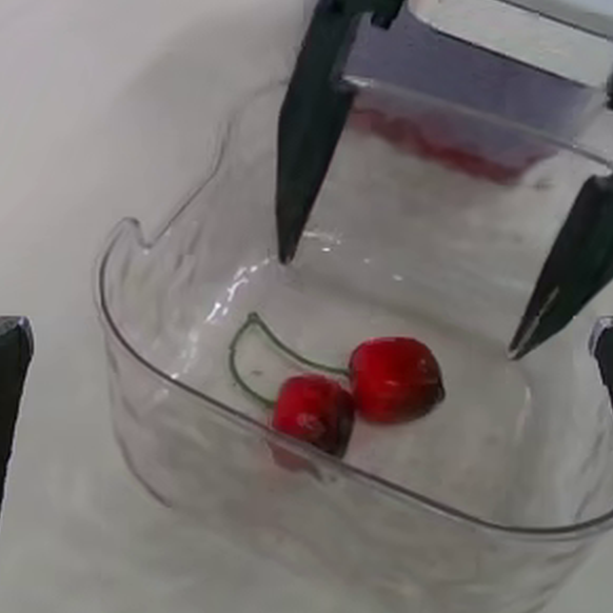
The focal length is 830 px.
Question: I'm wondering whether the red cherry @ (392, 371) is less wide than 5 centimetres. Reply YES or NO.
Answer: YES.

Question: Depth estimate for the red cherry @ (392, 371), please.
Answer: 27.0 centimetres.

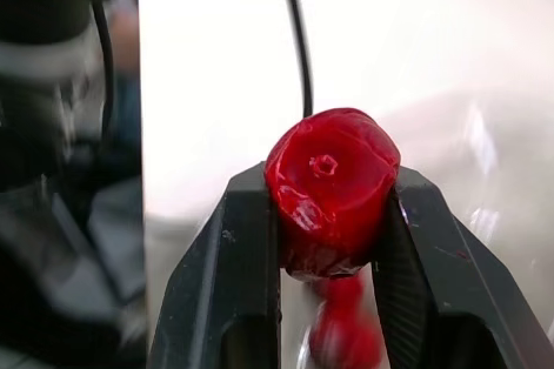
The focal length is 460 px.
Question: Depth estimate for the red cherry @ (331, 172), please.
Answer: 7.6 centimetres.

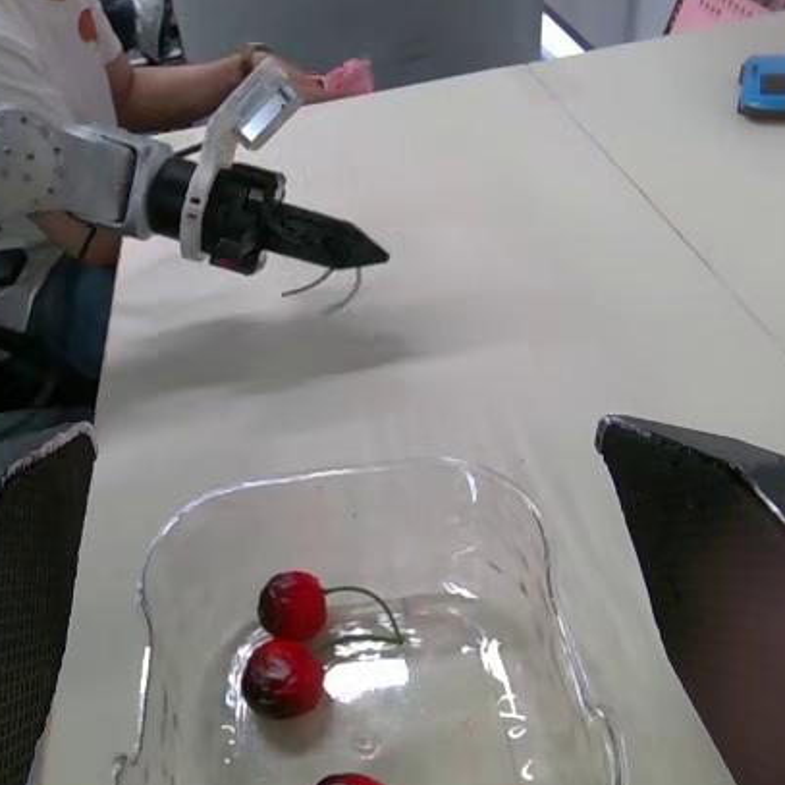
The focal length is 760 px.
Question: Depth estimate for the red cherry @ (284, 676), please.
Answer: 29.9 centimetres.

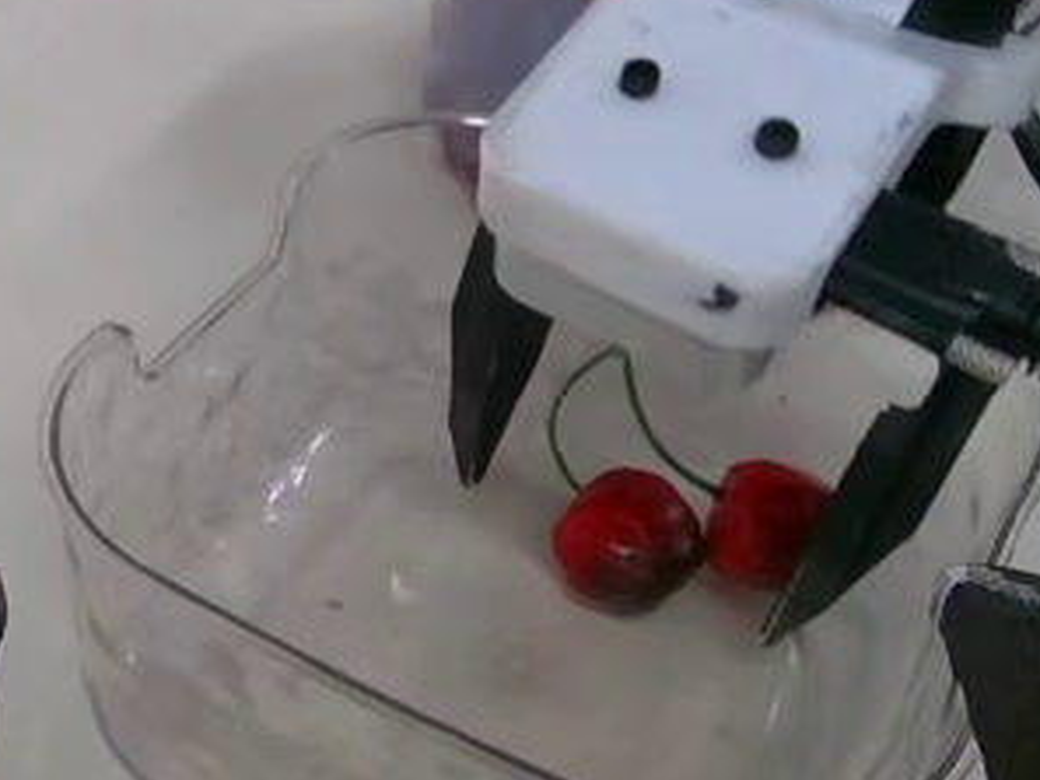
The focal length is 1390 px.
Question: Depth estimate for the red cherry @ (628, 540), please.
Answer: 27.9 centimetres.

